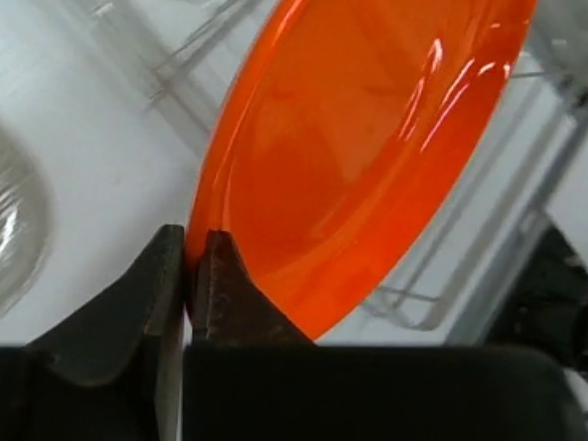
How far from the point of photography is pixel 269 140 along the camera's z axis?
0.160 meters

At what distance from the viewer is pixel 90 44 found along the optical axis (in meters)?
0.387

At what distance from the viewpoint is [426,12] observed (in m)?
0.186

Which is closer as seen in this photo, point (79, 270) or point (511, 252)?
point (79, 270)

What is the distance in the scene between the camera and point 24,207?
0.359m

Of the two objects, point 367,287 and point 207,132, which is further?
point 207,132

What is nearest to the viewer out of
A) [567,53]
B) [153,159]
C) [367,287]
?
[367,287]

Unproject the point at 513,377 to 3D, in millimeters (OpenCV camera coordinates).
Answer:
(11, 8, 35)

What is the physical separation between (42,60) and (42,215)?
3.81 inches

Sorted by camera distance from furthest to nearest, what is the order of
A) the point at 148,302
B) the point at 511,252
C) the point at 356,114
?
the point at 511,252 > the point at 356,114 > the point at 148,302

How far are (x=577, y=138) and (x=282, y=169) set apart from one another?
1.948ft

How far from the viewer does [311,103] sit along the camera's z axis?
0.549 ft

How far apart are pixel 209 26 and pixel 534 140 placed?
362 millimetres

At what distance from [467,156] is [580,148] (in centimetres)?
50.8

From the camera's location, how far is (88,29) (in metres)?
0.387

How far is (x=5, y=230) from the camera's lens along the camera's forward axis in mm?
352

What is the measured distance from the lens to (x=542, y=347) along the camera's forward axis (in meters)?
0.582

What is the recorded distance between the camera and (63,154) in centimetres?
37.8

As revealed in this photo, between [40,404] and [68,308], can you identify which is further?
[68,308]

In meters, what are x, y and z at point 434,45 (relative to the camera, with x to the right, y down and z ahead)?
(0.044, -0.055, 0.199)

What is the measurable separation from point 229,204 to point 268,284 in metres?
0.042

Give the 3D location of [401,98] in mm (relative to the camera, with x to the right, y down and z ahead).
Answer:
(34, -39, 202)
